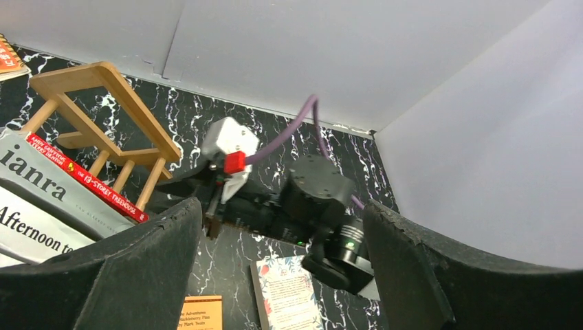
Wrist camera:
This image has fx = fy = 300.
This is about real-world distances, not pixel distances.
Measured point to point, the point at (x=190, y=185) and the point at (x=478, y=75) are 34.7 inches apart.
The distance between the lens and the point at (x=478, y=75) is 33.6 inches.
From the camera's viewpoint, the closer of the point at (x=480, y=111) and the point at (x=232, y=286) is the point at (x=232, y=286).
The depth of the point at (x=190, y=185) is 14.6 inches.
